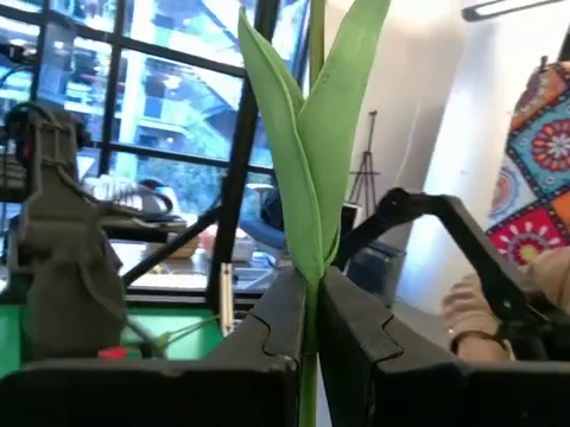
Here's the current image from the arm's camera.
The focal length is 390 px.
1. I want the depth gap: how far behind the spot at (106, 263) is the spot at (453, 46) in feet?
10.2 ft
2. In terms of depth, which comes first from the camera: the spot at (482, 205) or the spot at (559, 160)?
The spot at (559, 160)
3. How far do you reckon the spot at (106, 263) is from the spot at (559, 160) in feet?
6.2 ft
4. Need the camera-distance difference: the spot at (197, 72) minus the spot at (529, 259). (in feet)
5.3 ft
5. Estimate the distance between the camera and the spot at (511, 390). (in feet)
0.1 ft
